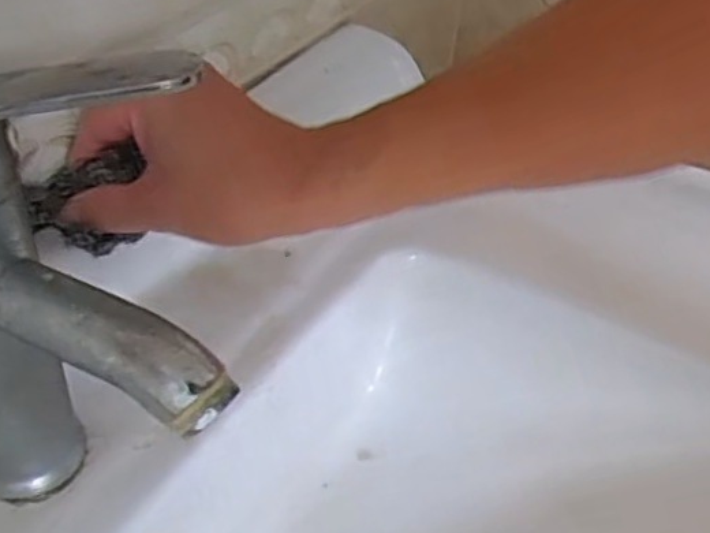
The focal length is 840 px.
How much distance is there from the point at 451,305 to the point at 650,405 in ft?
0.408

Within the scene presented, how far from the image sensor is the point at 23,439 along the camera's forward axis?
0.333 m

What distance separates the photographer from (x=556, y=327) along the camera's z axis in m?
0.500

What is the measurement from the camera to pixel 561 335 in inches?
19.64

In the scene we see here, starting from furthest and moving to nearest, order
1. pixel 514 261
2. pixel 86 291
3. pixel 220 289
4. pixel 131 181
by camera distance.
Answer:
pixel 514 261, pixel 220 289, pixel 131 181, pixel 86 291

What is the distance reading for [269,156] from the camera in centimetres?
35.2

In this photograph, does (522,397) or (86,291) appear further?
(522,397)

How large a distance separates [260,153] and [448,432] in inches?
9.14

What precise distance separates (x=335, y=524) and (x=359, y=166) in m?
0.237

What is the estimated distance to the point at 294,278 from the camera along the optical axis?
0.473 meters

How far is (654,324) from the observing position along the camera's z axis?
1.610 feet

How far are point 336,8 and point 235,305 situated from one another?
0.266m

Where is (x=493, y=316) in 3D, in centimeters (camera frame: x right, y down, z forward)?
(8.3, 3.0, 50.9)

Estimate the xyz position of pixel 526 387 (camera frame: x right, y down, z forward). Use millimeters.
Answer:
(101, 71, 502)

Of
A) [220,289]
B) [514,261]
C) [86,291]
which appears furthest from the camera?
[514,261]

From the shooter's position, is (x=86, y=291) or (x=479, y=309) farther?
(x=479, y=309)

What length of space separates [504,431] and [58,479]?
0.261 meters

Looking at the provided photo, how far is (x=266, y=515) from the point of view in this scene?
0.485 m

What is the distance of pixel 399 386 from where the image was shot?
514mm

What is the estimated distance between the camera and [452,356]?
0.512m

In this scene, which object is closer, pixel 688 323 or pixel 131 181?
pixel 131 181

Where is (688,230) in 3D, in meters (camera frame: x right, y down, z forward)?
(0.200, -0.022, 0.514)

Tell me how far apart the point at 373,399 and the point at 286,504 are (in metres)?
0.081
